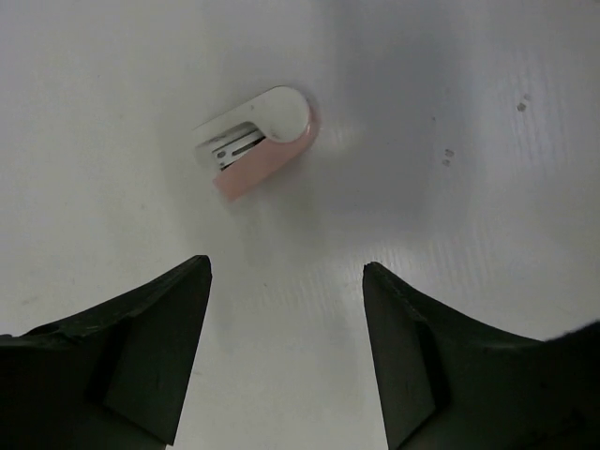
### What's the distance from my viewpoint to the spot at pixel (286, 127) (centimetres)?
17.6 centimetres

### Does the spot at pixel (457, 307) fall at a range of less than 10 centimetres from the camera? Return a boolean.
false

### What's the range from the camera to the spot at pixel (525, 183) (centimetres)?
18.9 centimetres

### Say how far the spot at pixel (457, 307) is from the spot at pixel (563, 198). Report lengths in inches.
3.1 inches

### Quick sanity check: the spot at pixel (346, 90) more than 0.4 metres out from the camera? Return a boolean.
false

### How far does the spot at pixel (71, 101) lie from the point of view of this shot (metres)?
0.218 metres

